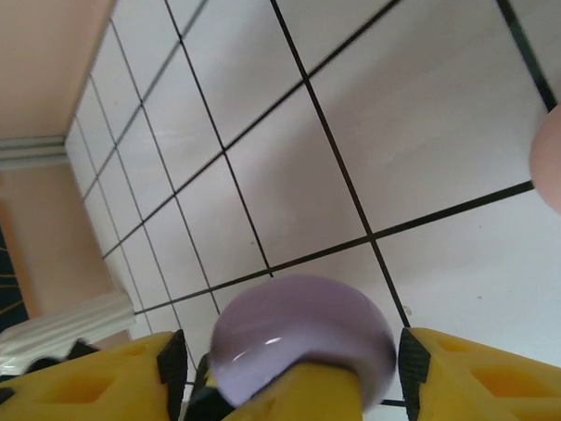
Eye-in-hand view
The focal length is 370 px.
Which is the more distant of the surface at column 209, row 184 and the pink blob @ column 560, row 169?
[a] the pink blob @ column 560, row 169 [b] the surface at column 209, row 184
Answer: [b] the surface at column 209, row 184
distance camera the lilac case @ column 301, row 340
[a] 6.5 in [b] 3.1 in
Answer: [b] 3.1 in
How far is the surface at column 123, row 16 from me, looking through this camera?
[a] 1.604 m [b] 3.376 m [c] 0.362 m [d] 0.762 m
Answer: [c] 0.362 m
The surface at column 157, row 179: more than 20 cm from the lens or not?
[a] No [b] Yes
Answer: [b] Yes
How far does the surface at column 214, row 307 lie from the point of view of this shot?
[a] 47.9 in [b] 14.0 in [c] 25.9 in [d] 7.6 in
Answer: [b] 14.0 in
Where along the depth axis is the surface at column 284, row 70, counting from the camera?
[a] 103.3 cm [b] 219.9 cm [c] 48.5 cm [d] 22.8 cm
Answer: [d] 22.8 cm
